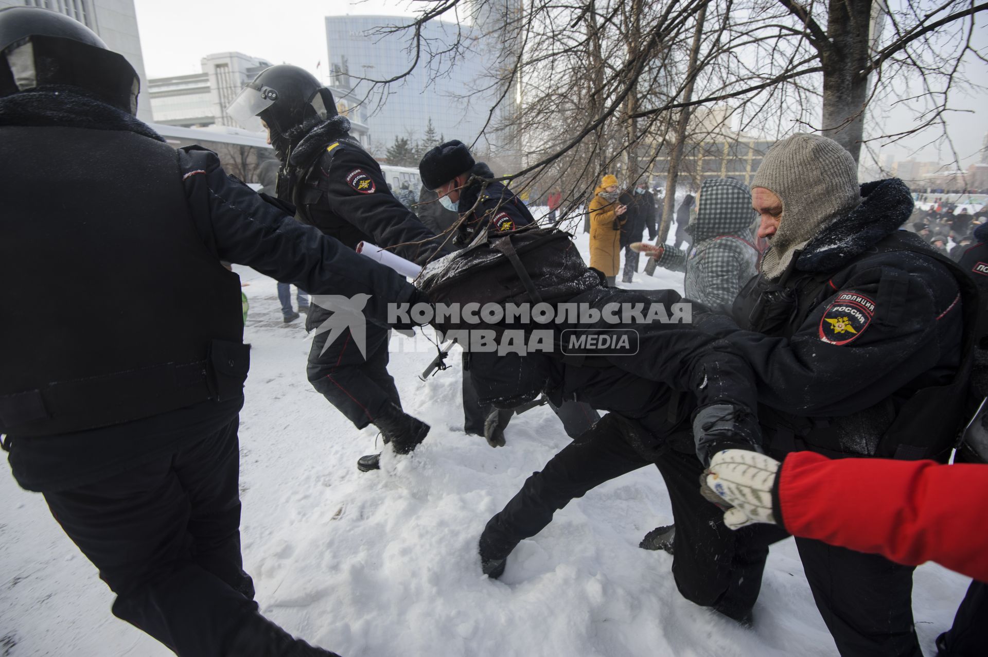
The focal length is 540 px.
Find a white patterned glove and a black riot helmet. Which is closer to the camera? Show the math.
White patterned glove: pixel (744, 485), depth ≈ 83.2 cm
Black riot helmet: pixel (284, 104), depth ≈ 182.4 cm
Comparison: 83.2 < 182.4
Answer: white patterned glove
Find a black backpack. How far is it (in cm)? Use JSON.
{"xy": [510, 272], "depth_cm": 112.1}
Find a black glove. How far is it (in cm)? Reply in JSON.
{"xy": [724, 430], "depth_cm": 91.7}
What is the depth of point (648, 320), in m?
1.096
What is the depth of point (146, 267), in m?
0.961
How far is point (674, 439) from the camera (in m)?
1.225
